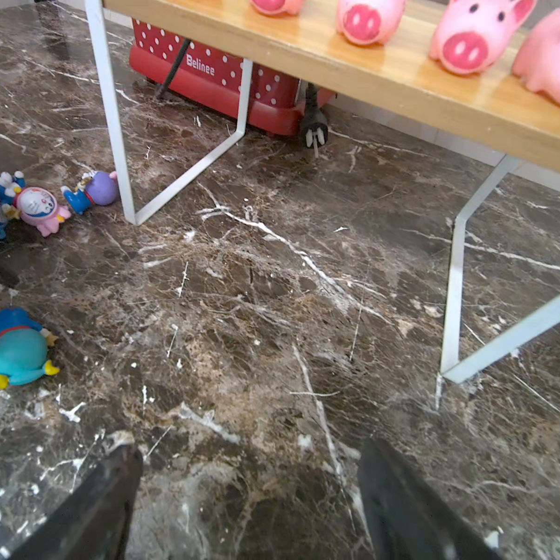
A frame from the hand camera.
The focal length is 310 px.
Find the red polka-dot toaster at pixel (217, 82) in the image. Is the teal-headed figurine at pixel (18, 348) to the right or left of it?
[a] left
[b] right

[a]

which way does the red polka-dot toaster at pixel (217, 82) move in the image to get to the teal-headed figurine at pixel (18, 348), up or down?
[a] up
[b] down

[b]

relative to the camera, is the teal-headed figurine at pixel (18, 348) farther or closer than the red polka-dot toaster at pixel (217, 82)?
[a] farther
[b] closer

[b]

